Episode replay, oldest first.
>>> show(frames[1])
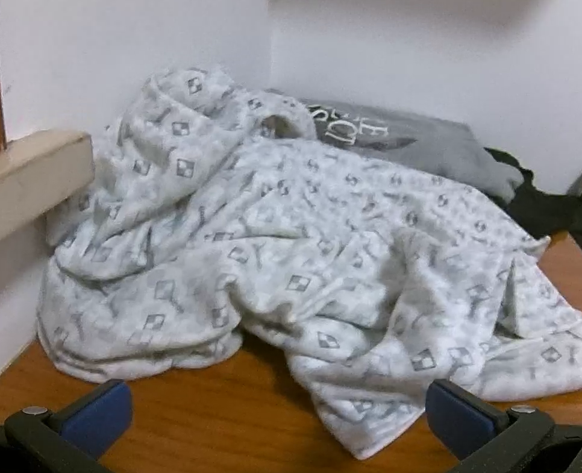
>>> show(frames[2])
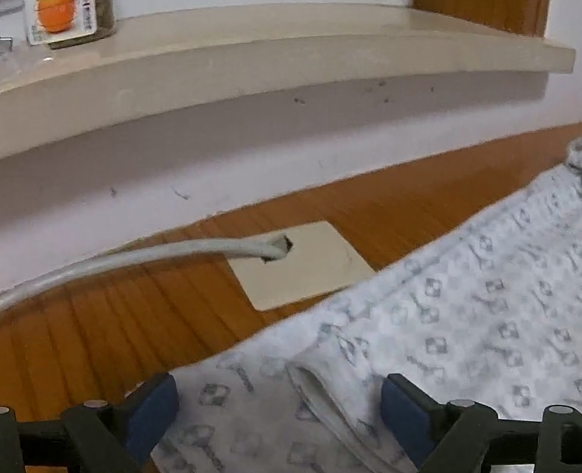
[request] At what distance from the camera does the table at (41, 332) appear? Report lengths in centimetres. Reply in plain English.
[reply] 18.5 cm.
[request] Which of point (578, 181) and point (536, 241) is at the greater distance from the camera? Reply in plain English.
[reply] That's point (578, 181).
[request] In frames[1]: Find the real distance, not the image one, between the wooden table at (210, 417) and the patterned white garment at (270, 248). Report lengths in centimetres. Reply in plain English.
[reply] The distance is about 9.0 cm.
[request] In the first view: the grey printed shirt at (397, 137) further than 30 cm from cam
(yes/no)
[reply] Yes.
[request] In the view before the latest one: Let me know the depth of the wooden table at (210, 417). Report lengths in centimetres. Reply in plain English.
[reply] It's about 19.2 cm away.
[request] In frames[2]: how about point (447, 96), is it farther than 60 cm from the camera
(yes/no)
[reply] No.
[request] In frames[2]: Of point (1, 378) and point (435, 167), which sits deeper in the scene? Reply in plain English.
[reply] point (435, 167)
